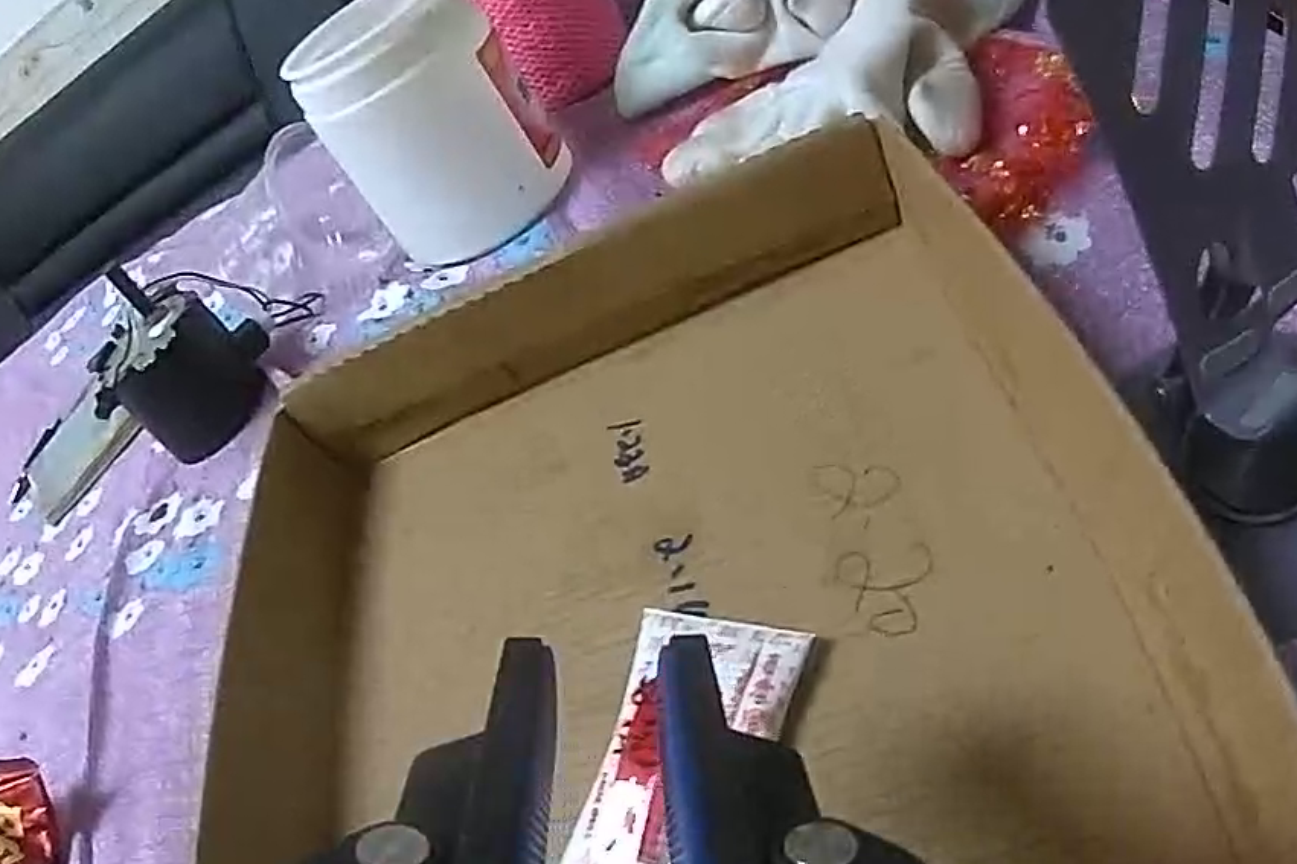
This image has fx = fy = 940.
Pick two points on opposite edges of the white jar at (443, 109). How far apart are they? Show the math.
Physical span ≈ 7.8 cm
Edges: (347, 175), (508, 67)
Span in the image = √((508 - 347)² + (175 - 67)²) = 194 px
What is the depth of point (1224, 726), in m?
0.128
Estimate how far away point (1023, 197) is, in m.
0.246
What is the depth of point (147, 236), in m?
1.396
